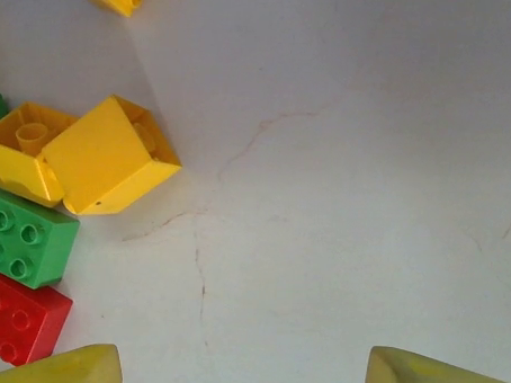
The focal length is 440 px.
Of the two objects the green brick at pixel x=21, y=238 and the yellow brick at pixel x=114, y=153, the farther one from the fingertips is the green brick.
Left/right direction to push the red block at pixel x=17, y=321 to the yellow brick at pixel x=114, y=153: right.
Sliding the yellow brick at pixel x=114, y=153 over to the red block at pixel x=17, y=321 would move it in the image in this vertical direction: down.
